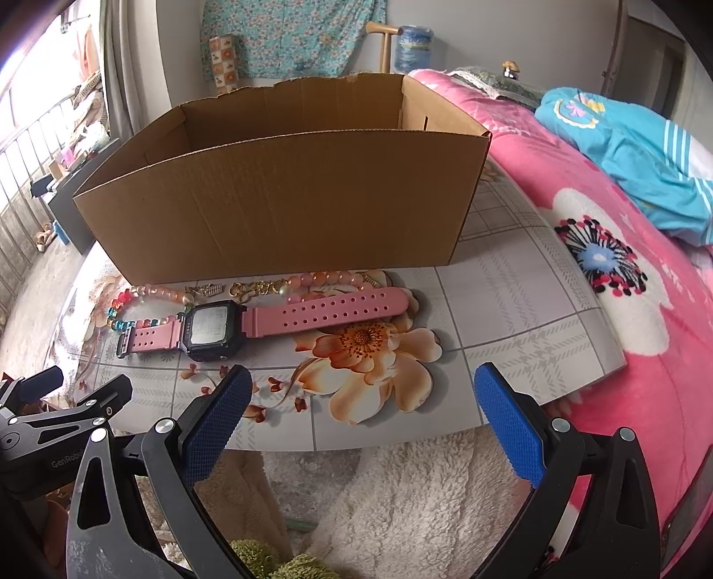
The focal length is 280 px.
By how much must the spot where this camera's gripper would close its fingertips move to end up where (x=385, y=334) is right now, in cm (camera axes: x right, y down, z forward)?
(1.3, -1.4, 2.1)

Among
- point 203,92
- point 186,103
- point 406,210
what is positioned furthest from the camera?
point 203,92

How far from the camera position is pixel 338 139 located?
10.5 cm

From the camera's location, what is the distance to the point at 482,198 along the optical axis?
0.741 ft

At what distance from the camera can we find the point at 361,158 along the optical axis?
0.11 meters

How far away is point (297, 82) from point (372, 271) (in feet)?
0.73

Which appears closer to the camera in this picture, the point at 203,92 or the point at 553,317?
the point at 553,317

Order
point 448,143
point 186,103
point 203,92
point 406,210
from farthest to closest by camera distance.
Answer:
1. point 203,92
2. point 186,103
3. point 406,210
4. point 448,143

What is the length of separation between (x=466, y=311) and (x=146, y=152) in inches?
11.98

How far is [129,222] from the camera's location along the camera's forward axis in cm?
12.5

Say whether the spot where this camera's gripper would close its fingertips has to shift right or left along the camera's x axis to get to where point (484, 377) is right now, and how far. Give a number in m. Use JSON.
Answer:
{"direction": "right", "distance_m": 0.049}

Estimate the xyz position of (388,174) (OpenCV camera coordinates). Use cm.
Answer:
(1.4, -5.6, 12.2)

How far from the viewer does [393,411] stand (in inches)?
4.87

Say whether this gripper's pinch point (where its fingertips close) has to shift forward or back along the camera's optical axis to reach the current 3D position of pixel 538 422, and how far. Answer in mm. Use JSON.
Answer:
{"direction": "back", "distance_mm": 66}

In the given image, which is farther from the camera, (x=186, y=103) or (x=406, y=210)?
(x=186, y=103)

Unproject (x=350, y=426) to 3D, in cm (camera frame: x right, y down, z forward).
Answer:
(-0.4, 6.4, 12.0)

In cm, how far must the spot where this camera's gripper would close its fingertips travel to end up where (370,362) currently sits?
1.2

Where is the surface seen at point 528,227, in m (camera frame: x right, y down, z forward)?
(0.145, -0.056, 0.199)

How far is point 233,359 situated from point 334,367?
2.30 inches

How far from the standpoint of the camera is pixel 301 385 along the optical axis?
0.13 meters

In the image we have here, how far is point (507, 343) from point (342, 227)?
116 mm

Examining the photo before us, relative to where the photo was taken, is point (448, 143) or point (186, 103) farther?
point (186, 103)

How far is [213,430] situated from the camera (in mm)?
70

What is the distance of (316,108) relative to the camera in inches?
9.79

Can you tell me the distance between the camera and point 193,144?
25.3cm

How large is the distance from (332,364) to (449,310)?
75mm
